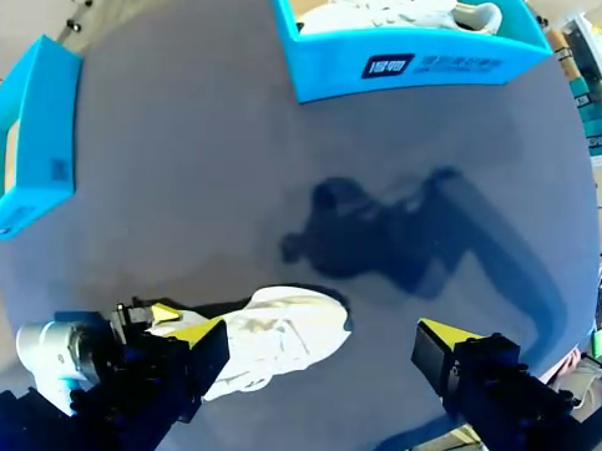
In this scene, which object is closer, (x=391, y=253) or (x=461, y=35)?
(x=461, y=35)

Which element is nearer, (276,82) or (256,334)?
(256,334)

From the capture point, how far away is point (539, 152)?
31.8 cm

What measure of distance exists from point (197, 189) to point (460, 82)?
1.384 feet

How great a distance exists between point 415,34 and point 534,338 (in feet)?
1.876

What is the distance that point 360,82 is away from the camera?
0.943ft

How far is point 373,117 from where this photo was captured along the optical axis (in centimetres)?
32.2

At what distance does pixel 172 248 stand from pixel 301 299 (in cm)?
19.0

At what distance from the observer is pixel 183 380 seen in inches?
2.67

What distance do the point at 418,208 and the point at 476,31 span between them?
1.003ft

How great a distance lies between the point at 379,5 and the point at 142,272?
482mm

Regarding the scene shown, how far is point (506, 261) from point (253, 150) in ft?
1.392

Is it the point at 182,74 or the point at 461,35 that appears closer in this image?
the point at 461,35

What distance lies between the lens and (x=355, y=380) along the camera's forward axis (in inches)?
13.41

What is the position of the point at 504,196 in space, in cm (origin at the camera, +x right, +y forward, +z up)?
(32.0, 32.4, 4.8)

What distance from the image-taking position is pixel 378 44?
0.200 metres

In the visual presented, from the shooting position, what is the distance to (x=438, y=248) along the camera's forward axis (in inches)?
12.98

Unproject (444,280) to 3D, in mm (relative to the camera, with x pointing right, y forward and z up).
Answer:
(205, 332, -80)

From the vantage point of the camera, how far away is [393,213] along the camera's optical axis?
1.076 feet

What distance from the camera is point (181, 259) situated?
0.334m

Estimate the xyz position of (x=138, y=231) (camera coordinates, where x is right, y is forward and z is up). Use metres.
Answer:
(-0.239, 0.333, -0.008)
